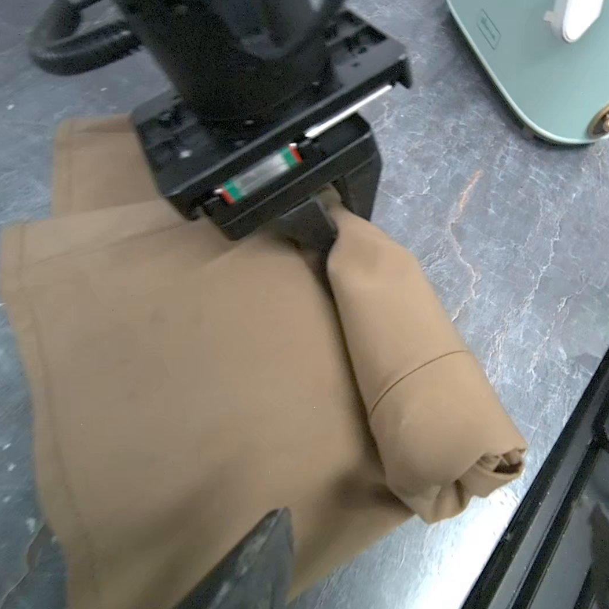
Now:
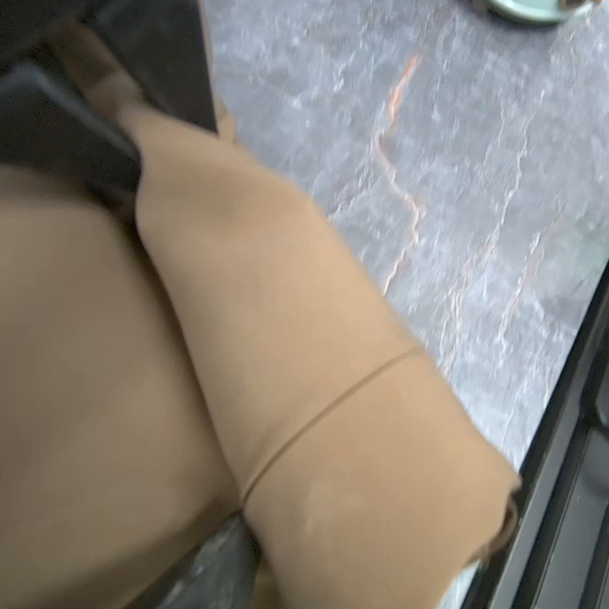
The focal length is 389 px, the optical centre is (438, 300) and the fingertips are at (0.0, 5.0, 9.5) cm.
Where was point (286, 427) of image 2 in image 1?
[395, 375]
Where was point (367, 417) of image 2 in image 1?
[437, 376]
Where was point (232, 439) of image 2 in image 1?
[366, 381]
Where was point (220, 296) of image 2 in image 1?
[365, 307]
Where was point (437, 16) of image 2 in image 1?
[496, 142]
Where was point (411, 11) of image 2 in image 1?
[478, 139]
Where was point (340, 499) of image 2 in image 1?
[419, 414]
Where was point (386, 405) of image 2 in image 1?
[447, 372]
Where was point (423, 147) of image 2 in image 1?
[481, 232]
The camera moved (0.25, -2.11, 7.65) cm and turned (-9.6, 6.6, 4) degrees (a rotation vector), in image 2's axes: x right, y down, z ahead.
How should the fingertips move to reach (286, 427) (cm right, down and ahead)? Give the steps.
Same point in image 1: (395, 375)
Lens distortion: small
Without the rotation = (395, 375) rotated by (9.6, -6.6, -4) degrees = (353, 314)
Shift in y = 314 - 427 = -113 px
Pixels from centre = 314 - 300 = 14 px
Depth = (focal length · move down - pixels from centre · move ahead) / shift = (389 · (-2.11) - 14 · 7.65) / (-113) = (-820.79 - 107.1) / (-113) = -927.89 / (-113) = 8.2 cm
Right of the camera ≈ -3.2 cm
Down from the camera ≈ 2.5 cm
Offset = (right, down, depth) - fingertips = (-3.2, 2.5, 8.2) - (0.0, 5.0, 9.5) = (-3.2, -2.5, -1.3) cm
Would closing now pinch that exact spot? no
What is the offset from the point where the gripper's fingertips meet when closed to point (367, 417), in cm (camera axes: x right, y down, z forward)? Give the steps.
Same point in image 1: (437, 376)
Lens distortion: small
Without the rotation = (437, 376) rotated by (9.6, -6.6, -4) degrees = (395, 312)
Shift in y = 312 - 417 = -105 px
Pixels from centre = 312 - 300 = 12 px
Depth = (focal length · move down - pixels from centre · move ahead) / shift = (389 · (-2.11) - 12 · 7.65) / (-105) = (-820.79 - 91.8) / (-105) = -912.59 / (-105) = 8.7 cm
Right of the camera ≈ -1.6 cm
Down from the camera ≈ 2.4 cm
Offset = (right, down, depth) - fingertips = (-1.6, 2.4, 8.7) - (0.0, 5.0, 9.5) = (-1.6, -2.6, -0.8) cm
Would closing now pinch that exact spot? no
